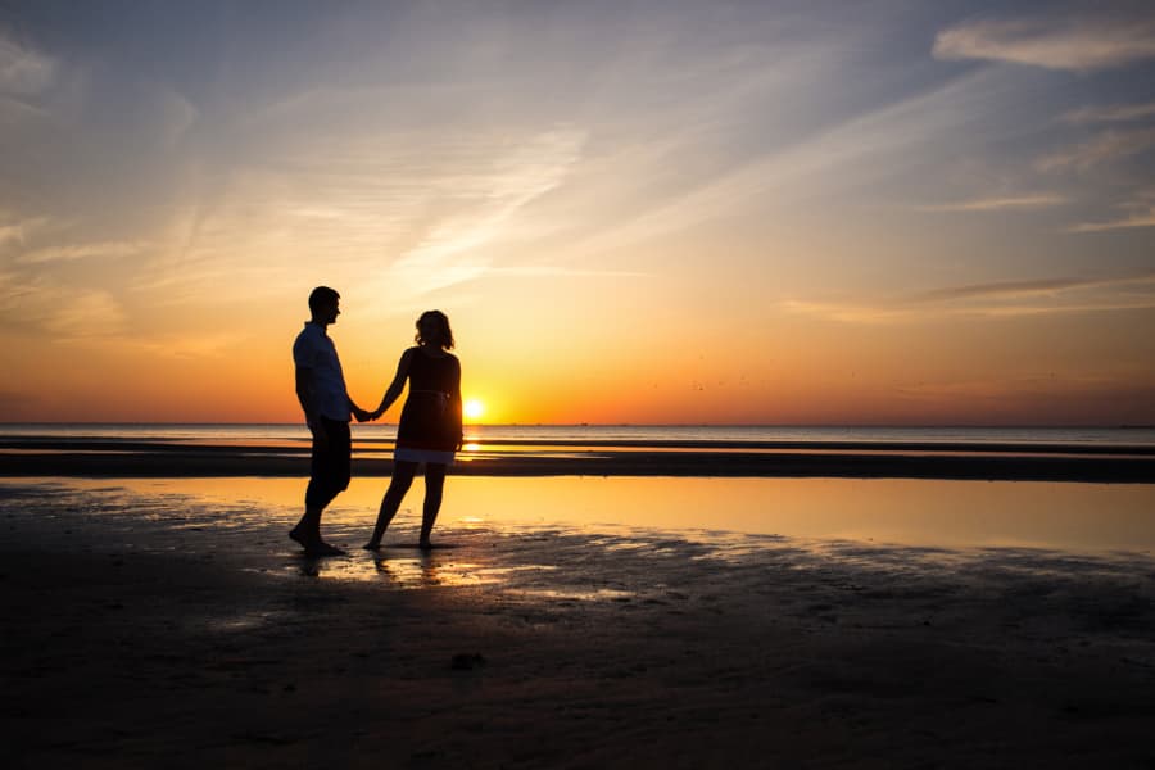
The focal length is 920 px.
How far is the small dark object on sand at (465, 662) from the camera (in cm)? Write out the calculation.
Opposite edges: (450, 661), (485, 661)
Physical span ≈ 17.8 cm
Span in the image = 485 − 450 = 35 px
Distance = focal length × physical span ÷ span in the image = 920 × 17.8 ÷ 35 = 467.9 cm
